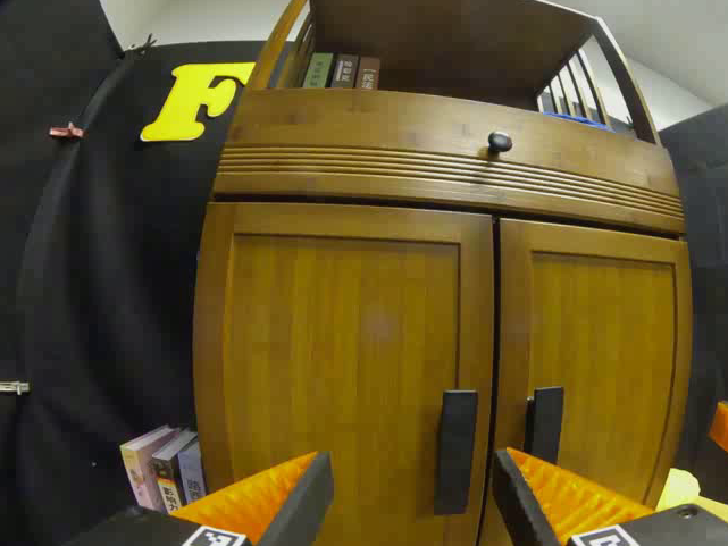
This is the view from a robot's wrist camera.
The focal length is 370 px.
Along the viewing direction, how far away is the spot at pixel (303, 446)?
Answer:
~29.0 cm.
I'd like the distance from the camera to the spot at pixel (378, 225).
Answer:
~32.1 cm.
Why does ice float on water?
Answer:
Ice floats because it is less dense than liquid water.
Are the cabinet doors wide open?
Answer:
No, the cabinet doors are not wide open.
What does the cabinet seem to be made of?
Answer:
The cabinet seems to be made of wood.
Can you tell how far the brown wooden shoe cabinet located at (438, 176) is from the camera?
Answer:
~33.3 cm.
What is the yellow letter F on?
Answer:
The black cloth-like backdrop.
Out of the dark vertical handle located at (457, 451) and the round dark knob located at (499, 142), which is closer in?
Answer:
The dark vertical handle.
